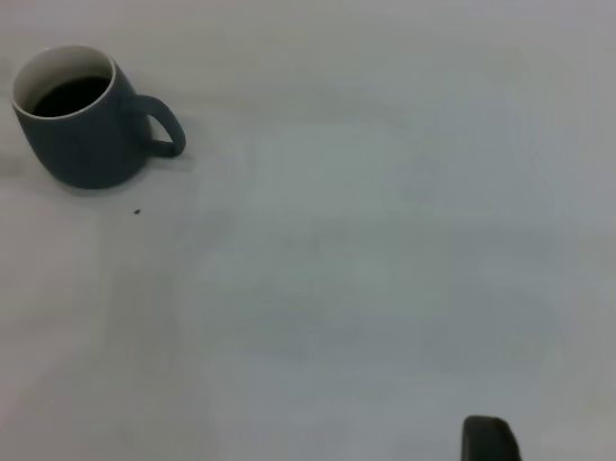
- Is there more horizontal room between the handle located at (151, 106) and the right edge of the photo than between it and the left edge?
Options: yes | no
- yes
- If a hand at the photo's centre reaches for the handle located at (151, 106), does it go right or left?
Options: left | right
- left
